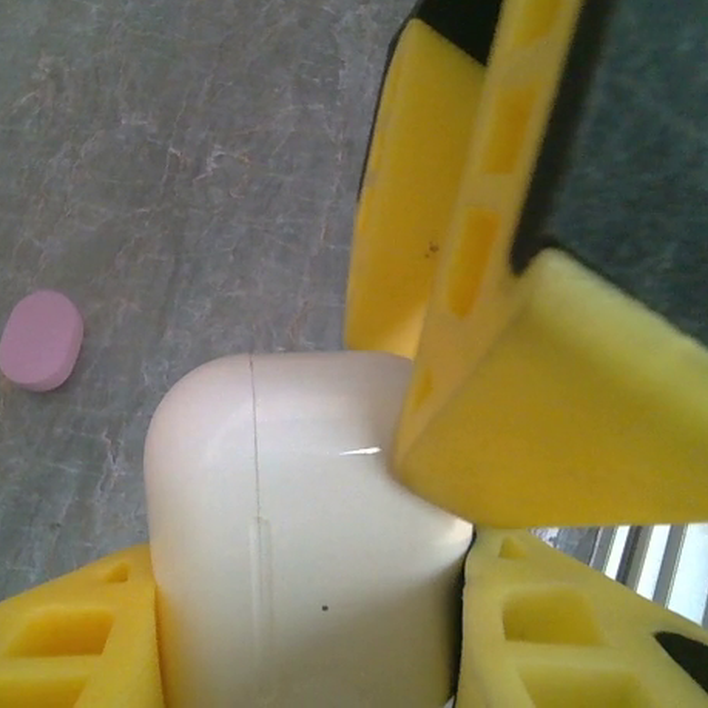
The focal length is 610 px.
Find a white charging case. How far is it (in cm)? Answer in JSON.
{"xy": [309, 577], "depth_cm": 7.2}
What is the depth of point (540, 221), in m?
0.042
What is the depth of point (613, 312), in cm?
4.1
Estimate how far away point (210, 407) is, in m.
0.074
